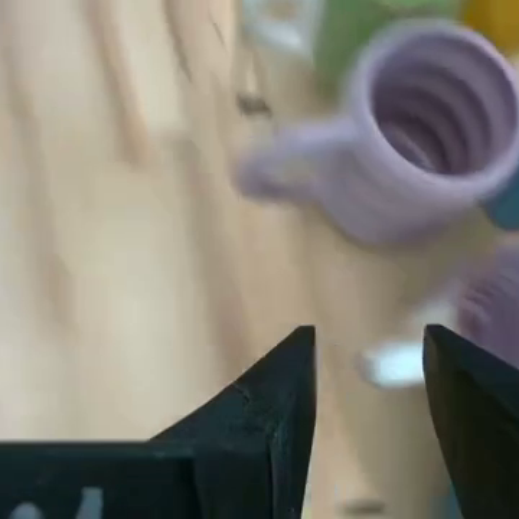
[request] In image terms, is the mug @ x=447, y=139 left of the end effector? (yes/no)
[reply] No
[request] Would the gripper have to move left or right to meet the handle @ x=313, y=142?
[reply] Left
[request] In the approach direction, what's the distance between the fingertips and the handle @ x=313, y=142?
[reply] 109 millimeters
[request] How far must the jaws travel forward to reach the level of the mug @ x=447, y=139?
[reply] 151 millimeters
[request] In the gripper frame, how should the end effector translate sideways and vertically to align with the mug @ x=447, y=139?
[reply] Right by 49 millimeters and up by 30 millimeters
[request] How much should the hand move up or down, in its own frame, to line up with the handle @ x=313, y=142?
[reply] Up by 33 millimeters
